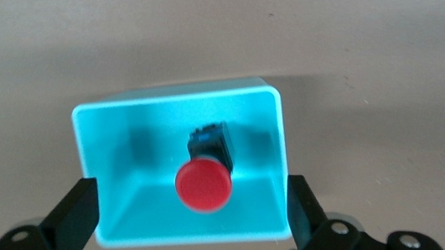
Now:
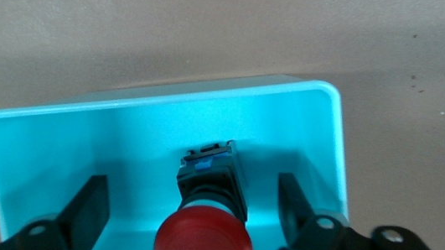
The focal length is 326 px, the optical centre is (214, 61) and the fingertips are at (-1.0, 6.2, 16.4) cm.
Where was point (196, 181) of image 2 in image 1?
[199, 148]
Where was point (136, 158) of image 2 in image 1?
[159, 134]
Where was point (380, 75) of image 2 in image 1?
[323, 77]
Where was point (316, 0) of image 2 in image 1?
[279, 26]
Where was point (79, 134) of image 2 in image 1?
[124, 118]
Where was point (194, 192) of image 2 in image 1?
[198, 154]
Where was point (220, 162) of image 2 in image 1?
[215, 136]
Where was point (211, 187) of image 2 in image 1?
[209, 151]
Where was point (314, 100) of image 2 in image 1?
[268, 98]
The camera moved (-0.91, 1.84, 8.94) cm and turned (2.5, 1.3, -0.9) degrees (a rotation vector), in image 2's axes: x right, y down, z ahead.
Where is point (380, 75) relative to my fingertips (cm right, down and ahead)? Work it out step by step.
Match in image 1: (323, 77)
Lens distortion: small
With the camera's turn undone = (323, 77) rotated by (-2.5, -1.3, 0.9) degrees = (315, 93)
Parallax in x = 315 - 380 = -65 px
Pixels from centre = 315 - 214 = 101 px
Depth = (focal length · move right - pixels from centre · move ahead) / parallax = (326 · (-0.91) - 101 · 8.94) / (-65) = (-296.66 - 902.94) / (-65) = -1199.6 / (-65) = 18.5 cm
Right of the camera = (x - centre x) · depth / focal length = (380 - 214) · 18.5 / 326 = 9.4 cm
Down from the camera = (y - centre y) · depth / focal length = (75 - 61) · 18.5 / 326 = 0.8 cm
From the fingertips = (right, down, depth) - fingertips = (9.4, 0.8, 18.5) - (-1.0, 6.2, 16.4) = (10.4, -5.4, 2.1) cm
Between the fingers? no
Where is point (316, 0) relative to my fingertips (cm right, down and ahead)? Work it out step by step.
Match in image 1: (279, 26)
Lens distortion: small
With the camera's turn undone = (279, 26) rotated by (-2.5, -1.3, 0.9) degrees = (272, 41)
Parallax in x = 272 - 316 = -44 px
Pixels from centre = 272 - 214 = 58 px
Depth = (focal length · move right - pixels from centre · move ahead) / parallax = (326 · (-0.91) - 58 · 8.94) / (-44) = (-296.66 - 518.52) / (-44) = -815.18 / (-44) = 18.5 cm
Right of the camera = (x - centre x) · depth / focal length = (316 - 214) · 18.5 / 326 = 5.8 cm
Down from the camera = (y - centre y) · depth / focal length = (0 - 61) · 18.5 / 326 = -3.5 cm
From the fingertips = (right, down, depth) - fingertips = (5.8, -3.5, 18.5) - (-1.0, 6.2, 16.4) = (6.8, -9.7, 2.1) cm
Between the fingers? no
